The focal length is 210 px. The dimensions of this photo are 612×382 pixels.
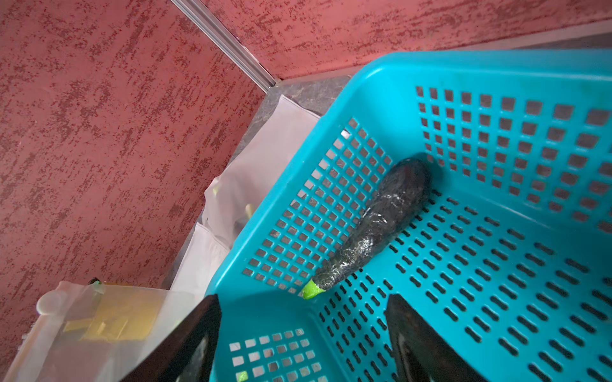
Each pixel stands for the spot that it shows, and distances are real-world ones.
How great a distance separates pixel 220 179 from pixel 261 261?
11.96 inches

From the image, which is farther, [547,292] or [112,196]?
[112,196]

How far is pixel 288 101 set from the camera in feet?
1.527

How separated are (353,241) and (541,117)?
0.143 meters

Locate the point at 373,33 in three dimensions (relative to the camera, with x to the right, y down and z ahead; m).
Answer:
(0.107, -0.215, 0.322)

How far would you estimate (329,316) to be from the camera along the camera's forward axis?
0.724 feet

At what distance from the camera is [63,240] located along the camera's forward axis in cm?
45.4

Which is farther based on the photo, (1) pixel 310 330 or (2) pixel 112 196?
(2) pixel 112 196

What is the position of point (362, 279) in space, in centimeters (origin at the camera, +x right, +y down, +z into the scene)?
(6.0, 8.6, 21.4)

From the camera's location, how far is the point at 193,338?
0.239 ft

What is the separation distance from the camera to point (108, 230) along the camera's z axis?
497 mm

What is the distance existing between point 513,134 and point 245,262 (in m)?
0.211

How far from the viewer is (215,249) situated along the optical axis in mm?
368

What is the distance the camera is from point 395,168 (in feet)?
0.646

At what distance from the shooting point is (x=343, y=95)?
0.601 feet

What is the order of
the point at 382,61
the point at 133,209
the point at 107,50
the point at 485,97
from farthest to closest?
the point at 133,209
the point at 107,50
the point at 382,61
the point at 485,97

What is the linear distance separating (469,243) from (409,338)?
0.137 meters
